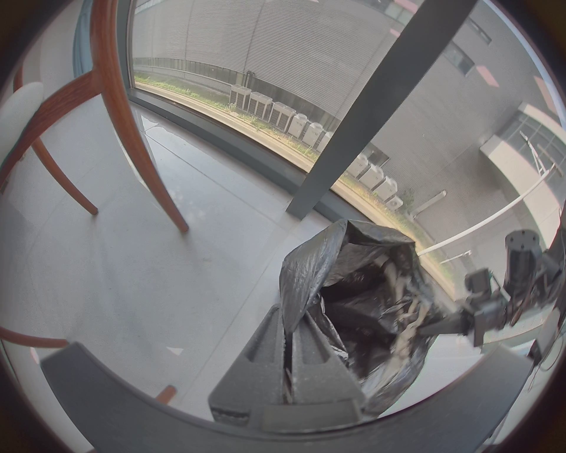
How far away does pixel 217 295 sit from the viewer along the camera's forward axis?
0.335 metres

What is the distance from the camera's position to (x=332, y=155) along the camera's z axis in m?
0.296

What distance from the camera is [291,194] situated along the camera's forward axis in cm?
54.3

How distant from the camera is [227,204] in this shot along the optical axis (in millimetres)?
449

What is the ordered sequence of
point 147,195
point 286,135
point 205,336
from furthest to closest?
point 286,135 → point 147,195 → point 205,336

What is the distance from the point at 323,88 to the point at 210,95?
1.496ft

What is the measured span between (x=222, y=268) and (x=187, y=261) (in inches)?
3.64

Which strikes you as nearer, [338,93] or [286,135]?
[338,93]

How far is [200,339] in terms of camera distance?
27.6 cm

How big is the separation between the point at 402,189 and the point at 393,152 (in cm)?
13.1

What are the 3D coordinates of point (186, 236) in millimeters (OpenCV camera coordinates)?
(-258, 27, 368)

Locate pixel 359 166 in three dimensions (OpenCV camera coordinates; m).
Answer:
(0.249, -0.195, 0.448)

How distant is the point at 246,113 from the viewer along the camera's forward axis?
0.471 m

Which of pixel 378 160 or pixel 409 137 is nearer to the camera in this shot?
pixel 409 137

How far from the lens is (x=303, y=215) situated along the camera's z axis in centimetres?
48.7

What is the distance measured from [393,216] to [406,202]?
2.94 inches

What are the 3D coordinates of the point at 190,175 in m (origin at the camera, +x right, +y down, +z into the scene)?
(-0.310, -0.174, 0.453)

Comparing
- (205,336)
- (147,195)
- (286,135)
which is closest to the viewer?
(205,336)

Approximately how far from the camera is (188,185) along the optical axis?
43.4 centimetres

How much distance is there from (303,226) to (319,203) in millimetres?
98

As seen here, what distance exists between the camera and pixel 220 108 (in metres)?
0.495

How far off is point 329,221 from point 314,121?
34.1 centimetres
